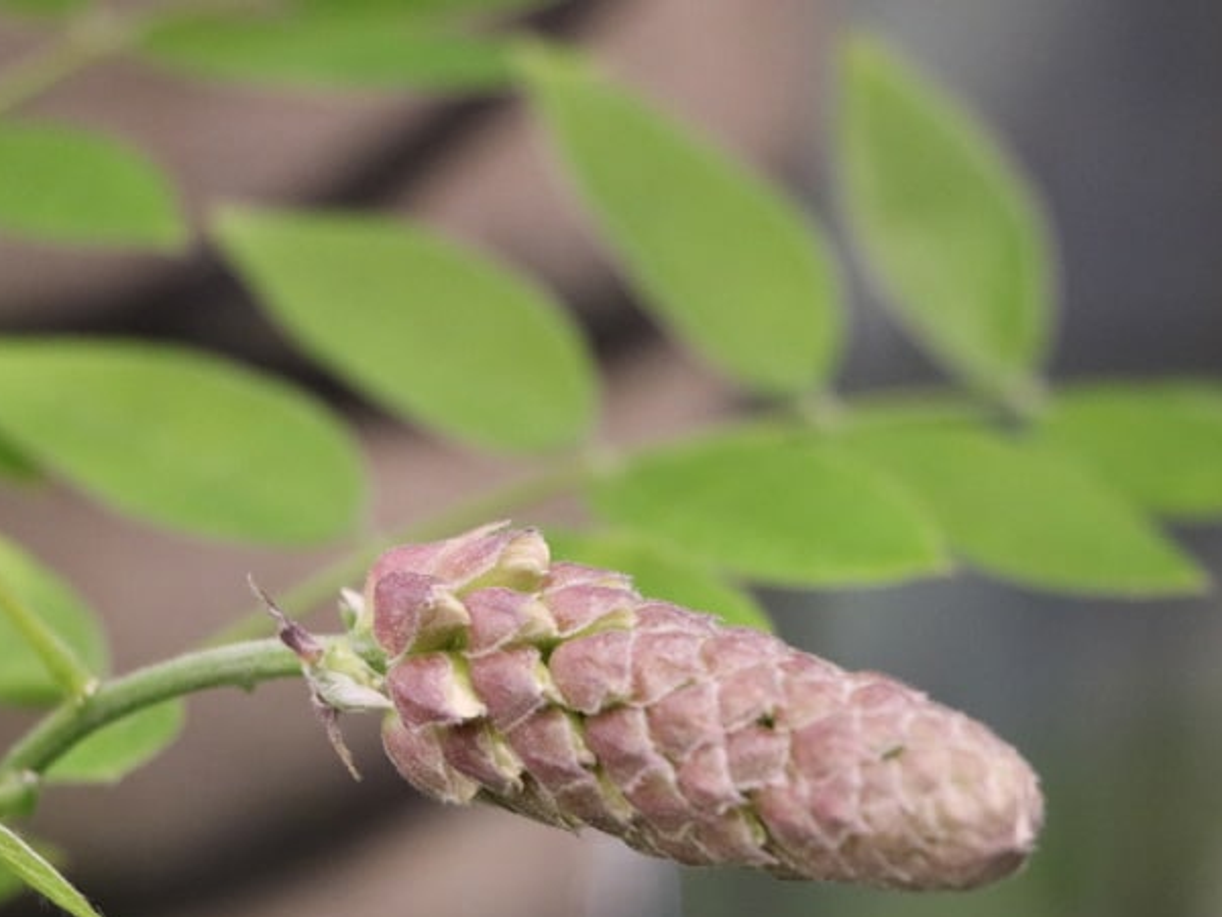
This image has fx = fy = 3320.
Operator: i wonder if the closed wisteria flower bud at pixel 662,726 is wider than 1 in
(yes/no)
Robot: no
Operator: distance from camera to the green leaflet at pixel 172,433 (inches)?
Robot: Somewhere near 12.8 in.
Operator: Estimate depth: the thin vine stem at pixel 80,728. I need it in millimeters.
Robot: Roughly 229 mm.
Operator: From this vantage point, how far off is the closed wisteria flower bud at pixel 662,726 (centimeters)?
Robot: 20.4 cm or so.
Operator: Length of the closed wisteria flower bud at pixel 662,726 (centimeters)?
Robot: 4.8 cm or so.
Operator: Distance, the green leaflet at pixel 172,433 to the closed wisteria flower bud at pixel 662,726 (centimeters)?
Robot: 13.2 cm
